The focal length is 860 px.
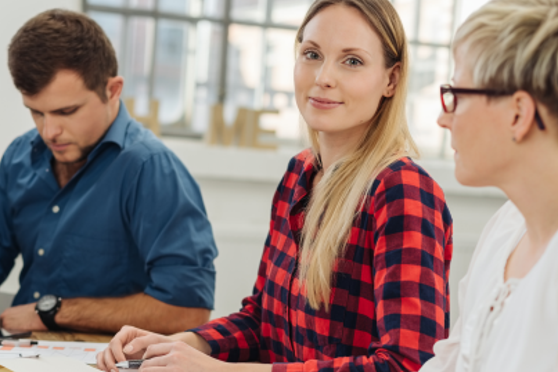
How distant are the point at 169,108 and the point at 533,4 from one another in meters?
3.82

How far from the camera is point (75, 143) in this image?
210 cm

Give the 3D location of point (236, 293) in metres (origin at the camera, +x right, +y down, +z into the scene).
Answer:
(-0.22, 0.56, 4.48)

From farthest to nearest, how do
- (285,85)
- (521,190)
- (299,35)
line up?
(285,85) → (299,35) → (521,190)

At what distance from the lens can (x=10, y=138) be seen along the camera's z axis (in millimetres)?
4181

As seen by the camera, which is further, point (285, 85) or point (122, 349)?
point (285, 85)

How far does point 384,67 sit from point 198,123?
3.24 meters

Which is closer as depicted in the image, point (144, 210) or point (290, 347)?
point (290, 347)

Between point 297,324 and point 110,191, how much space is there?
73 centimetres

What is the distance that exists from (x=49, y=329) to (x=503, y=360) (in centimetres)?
115

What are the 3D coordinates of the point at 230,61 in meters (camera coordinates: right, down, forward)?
(-0.27, -0.70, 4.83)

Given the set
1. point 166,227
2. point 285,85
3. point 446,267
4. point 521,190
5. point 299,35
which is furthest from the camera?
point 285,85

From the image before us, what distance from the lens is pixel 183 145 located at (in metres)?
4.42

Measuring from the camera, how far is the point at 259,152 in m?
4.57

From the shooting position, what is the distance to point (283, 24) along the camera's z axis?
193 inches

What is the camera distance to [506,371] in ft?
3.44

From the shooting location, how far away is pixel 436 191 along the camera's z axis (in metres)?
1.45

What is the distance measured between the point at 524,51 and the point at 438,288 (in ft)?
1.48

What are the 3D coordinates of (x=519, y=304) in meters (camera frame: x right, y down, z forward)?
(0.29, 0.15, 1.05)

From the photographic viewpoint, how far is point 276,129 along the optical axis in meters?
4.81

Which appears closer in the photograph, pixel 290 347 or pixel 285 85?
pixel 290 347

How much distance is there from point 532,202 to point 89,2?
3.83 metres

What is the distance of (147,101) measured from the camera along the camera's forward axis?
4675 mm
